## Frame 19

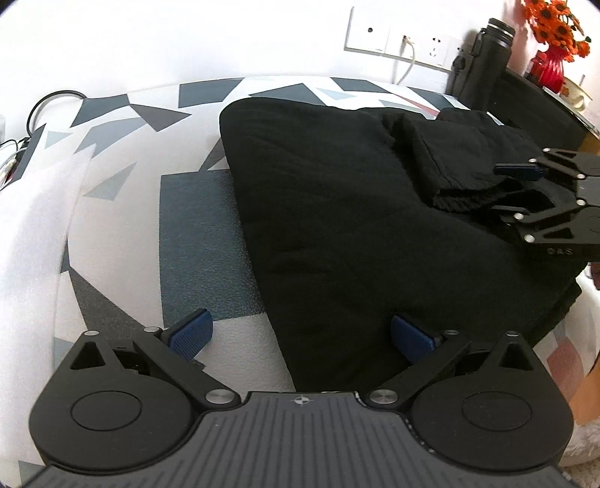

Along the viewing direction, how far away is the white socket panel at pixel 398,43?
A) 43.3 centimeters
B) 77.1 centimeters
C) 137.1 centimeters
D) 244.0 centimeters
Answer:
A
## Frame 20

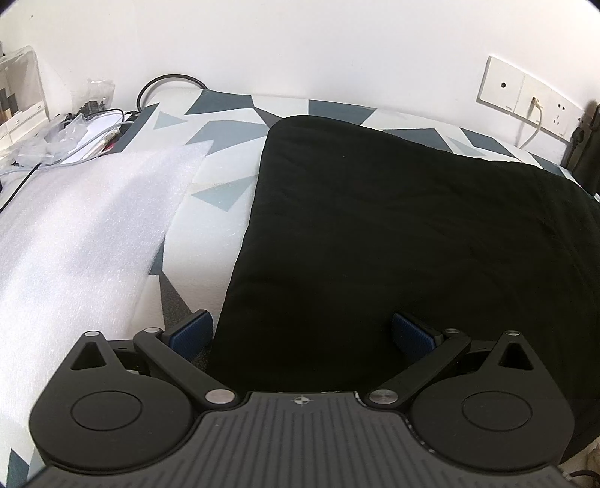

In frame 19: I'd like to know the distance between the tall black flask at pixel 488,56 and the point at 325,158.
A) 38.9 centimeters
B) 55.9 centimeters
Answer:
B
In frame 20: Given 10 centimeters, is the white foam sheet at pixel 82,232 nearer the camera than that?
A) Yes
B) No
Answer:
B
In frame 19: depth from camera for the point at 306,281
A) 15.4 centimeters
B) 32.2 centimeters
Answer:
A
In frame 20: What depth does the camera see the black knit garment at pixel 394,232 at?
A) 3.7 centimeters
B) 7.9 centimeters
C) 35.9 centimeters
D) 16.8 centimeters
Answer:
D
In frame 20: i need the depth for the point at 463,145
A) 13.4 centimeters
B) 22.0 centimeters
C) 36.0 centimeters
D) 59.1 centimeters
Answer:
C
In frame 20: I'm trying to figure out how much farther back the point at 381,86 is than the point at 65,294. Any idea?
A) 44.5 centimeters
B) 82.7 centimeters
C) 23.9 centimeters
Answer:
C
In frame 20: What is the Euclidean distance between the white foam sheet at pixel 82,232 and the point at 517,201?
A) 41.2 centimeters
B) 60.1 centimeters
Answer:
A
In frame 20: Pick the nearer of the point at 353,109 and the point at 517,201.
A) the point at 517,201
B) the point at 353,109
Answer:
A
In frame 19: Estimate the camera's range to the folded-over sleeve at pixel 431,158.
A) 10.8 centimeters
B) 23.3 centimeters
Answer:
B
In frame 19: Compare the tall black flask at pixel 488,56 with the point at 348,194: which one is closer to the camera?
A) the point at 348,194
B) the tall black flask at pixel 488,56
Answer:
A
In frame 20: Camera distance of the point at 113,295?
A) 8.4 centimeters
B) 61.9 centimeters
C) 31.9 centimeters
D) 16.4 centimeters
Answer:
D
